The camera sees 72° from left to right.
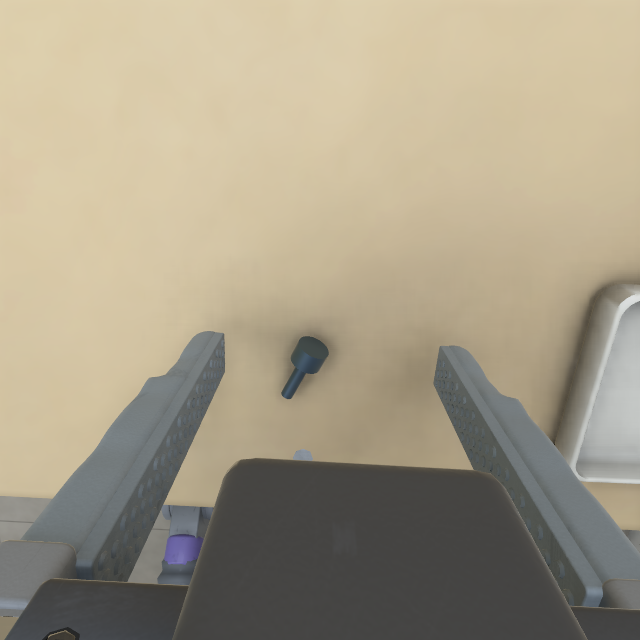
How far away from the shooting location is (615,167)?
167mm

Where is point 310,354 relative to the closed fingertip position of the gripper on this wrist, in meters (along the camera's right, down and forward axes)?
(-0.008, -0.001, 0.013)

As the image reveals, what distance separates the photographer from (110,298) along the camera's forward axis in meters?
0.188

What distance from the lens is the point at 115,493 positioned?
86mm

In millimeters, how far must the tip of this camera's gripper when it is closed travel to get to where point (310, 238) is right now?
50

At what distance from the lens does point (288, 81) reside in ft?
0.519

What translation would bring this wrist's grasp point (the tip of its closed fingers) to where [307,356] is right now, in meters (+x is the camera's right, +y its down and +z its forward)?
(-0.009, 0.000, 0.012)

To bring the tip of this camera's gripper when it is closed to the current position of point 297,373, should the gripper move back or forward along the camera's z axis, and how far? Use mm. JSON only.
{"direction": "forward", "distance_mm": 23}

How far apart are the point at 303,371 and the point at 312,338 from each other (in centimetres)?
1.6

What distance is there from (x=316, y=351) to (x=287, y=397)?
0.096 feet

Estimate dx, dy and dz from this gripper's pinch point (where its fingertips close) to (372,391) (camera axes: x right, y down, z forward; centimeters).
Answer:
(2.0, 1.8, 3.5)

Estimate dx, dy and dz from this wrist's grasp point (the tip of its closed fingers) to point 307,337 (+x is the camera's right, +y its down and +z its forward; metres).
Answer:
(-0.010, -0.007, 0.022)

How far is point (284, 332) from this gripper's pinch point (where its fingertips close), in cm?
3.3

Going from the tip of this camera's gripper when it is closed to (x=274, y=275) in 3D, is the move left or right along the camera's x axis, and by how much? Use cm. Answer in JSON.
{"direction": "left", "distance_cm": 2.3}

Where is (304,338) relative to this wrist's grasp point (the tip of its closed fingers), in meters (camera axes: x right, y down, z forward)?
(-0.011, -0.007, 0.020)

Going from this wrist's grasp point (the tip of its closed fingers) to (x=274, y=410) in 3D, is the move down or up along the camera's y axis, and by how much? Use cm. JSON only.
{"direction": "down", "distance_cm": 2.8}

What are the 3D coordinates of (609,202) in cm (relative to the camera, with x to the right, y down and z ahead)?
(11.4, -4.6, 17.2)

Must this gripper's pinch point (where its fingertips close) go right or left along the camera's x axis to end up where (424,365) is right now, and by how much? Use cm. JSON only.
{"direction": "right", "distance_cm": 4.3}

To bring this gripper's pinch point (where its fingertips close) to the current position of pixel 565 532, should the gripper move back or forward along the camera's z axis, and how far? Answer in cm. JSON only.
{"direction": "back", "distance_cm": 8.5}
